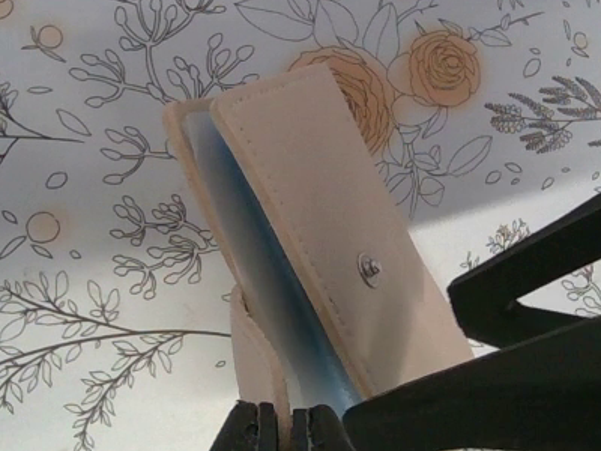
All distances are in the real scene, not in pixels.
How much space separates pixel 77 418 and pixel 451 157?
0.464 feet

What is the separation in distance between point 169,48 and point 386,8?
0.241ft

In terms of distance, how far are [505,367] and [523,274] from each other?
0.203ft

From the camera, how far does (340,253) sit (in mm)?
151

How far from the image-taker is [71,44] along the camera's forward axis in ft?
0.61

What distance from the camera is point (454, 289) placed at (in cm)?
16.3

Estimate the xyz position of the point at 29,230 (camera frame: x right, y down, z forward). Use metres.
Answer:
(-0.076, 0.001, 0.179)

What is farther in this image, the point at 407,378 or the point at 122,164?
the point at 122,164

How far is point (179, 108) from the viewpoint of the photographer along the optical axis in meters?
0.14

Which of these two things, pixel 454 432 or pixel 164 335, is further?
pixel 164 335

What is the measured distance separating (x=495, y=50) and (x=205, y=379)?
146 millimetres

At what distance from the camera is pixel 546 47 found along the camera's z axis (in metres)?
0.23

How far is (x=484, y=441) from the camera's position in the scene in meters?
0.10

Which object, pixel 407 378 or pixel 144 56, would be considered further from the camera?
pixel 144 56

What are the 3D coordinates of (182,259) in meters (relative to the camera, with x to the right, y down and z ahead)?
(-0.035, 0.010, 0.191)

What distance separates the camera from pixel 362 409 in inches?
4.90

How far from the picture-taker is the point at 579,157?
0.762 ft

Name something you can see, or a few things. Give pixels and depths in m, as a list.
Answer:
- tan card holder (340,239): 0.153 m
